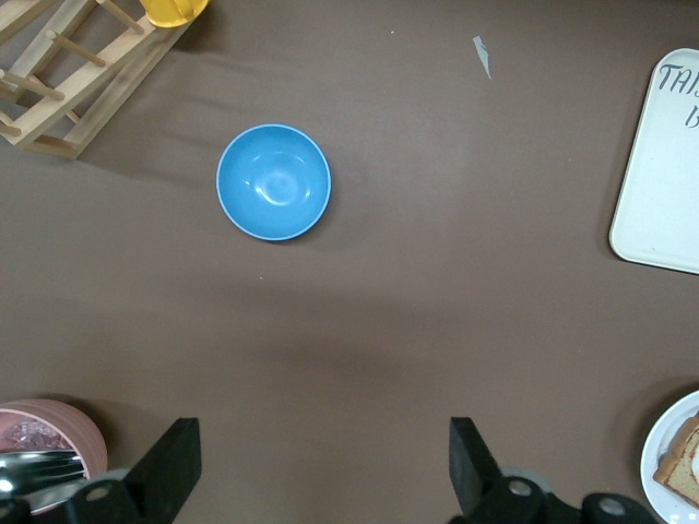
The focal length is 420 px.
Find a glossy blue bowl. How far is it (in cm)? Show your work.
Location: (273, 177)
Endpoints: (273, 124), (273, 240)
Size in pixels = 240 - 124 = 116 px
Real size: about 13.8 cm
Depth = focal length * real size / size in pixels = 420 * 13.8 / 116 = 50.0 cm
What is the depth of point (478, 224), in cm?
54.8
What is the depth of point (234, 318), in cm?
56.7
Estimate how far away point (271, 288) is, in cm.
56.2
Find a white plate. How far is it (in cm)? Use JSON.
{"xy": [668, 504], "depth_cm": 57.2}
